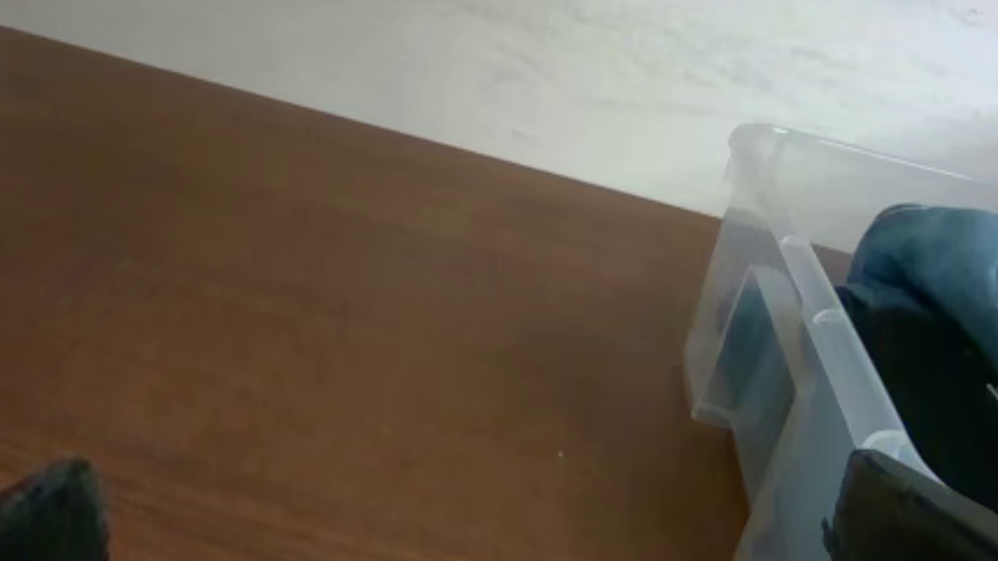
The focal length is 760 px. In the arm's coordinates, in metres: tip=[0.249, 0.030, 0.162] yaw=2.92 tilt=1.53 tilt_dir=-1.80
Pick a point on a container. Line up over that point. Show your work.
Container: at (766, 364)
Where the gripper would land: below the image
Offset right in the image ≈ 0.155 m
Offset up in the image ≈ 0.198 m
Image right, in the arm's axes = (cos(yaw), sin(yaw)) = (cos(2.92), sin(2.92)) = (-0.976, 0.220)
Image up, in the arm's axes = (-sin(yaw), cos(yaw)) = (-0.220, -0.976)
Move = offset right * image right + offset up * image up = 0.155 * (-0.976, 0.220) + 0.198 * (-0.220, -0.976) = (-0.195, -0.159) m
Goal = tip + move = (0.249, 0.030) + (-0.195, -0.159) = (0.054, -0.129) m
Distance to move = sqrt((-0.195)^2 + (-0.159)^2) = 0.252 m
Lined up to begin with (within 0.02 m)? 0.252 >= 0.02, so no
